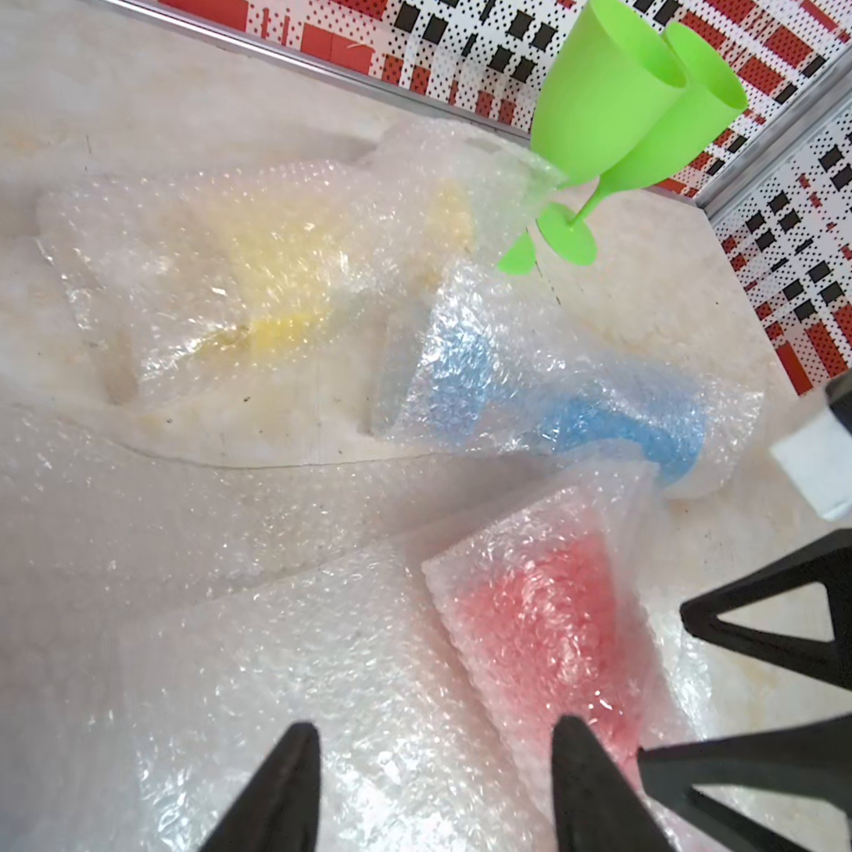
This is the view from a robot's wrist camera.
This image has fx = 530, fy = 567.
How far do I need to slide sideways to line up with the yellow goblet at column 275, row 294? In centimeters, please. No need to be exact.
My estimate is 7cm to the left.

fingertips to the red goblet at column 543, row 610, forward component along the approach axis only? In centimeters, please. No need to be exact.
About 14cm along the axis.

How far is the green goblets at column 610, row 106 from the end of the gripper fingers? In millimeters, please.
374mm from the fingertips.

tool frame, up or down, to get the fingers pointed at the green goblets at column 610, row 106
Shift up.

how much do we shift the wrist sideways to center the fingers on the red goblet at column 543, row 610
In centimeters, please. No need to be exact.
6cm to the right, roughly.

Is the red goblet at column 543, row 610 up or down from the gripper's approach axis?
It's down in the gripper's frame.

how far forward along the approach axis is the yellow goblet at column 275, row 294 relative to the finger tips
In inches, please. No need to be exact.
Around 7in forward.

